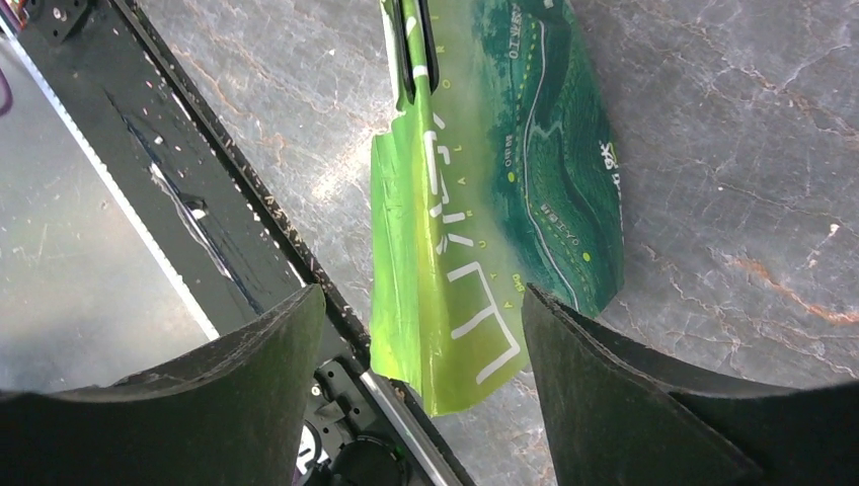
### Should the hand be moved left or right to match up with the green foil bag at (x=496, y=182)?
Right

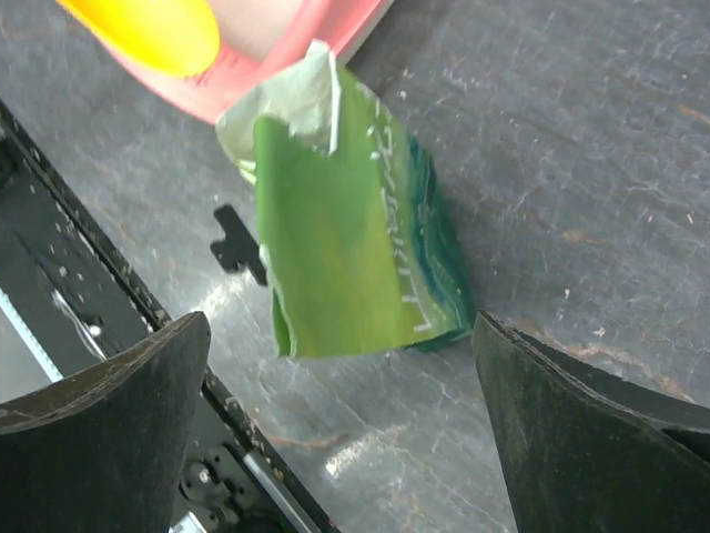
### Should the hand be moved left or right to match up with the yellow-orange scoop handle?
Left

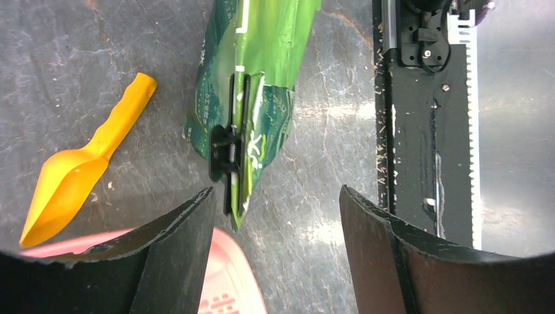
### Should the hand be moved left or right to match up with the torn green foil bag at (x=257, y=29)?
Left

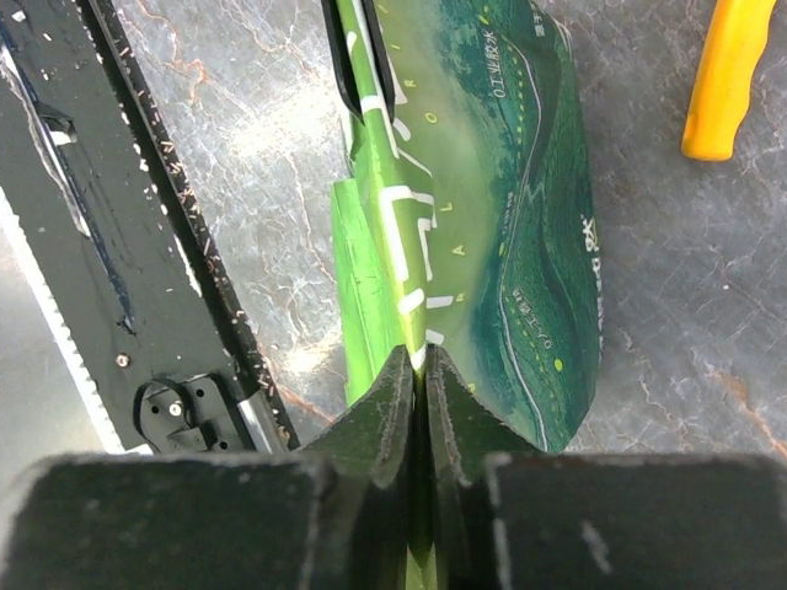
### Should the hand be moved left or right to match up with the torn green foil bag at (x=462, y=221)?
Right

